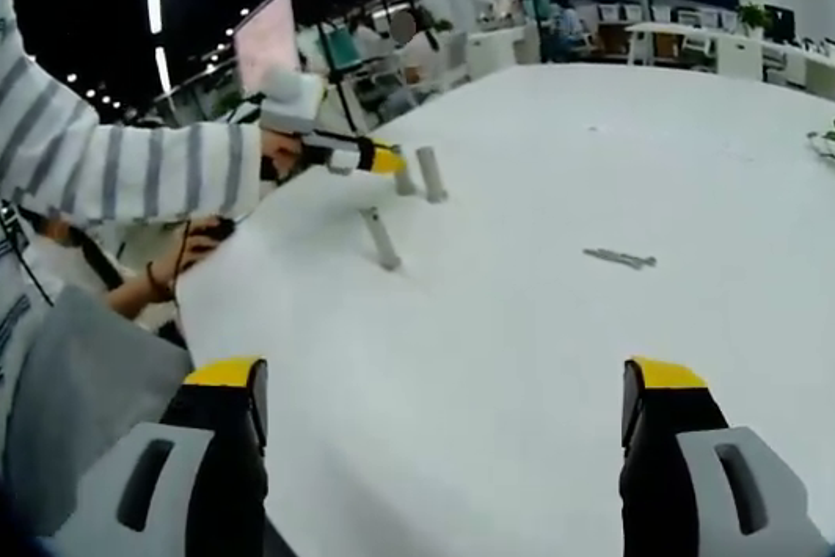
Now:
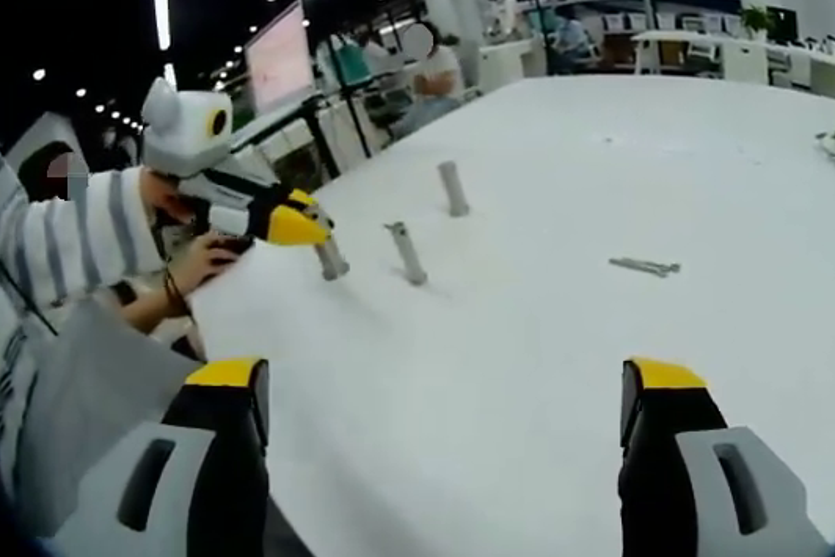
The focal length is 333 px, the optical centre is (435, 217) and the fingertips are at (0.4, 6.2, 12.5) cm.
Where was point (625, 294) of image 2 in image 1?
[602, 287]
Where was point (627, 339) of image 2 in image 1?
[604, 331]
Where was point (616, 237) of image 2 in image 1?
[595, 228]
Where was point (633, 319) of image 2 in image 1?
[610, 312]
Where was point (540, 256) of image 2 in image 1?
[516, 245]
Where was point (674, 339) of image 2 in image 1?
[654, 333]
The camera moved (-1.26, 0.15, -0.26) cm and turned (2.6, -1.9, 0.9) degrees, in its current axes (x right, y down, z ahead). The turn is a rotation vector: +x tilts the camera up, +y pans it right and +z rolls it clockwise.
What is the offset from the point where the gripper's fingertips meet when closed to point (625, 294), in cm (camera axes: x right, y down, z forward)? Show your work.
In image 1: (602, 287)
Lens distortion: too large to triangulate
Depth by eye ~ 21.8 cm
Right of the camera ~ 14.4 cm
Down from the camera ~ 5.9 cm
Offset = (right, down, depth) - fingertips = (14.4, 5.9, 21.8) - (0.4, 6.2, 12.5) = (14.0, -0.3, 9.3) cm
Between the fingers? no
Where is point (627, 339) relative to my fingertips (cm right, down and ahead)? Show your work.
In image 1: (604, 331)
Lens distortion: too large to triangulate
Depth by eye ~ 18.6 cm
Right of the camera ~ 12.9 cm
Down from the camera ~ 8.2 cm
Offset = (right, down, depth) - fingertips = (12.9, 8.2, 18.6) - (0.4, 6.2, 12.5) = (12.5, 2.0, 6.1) cm
Between the fingers? no
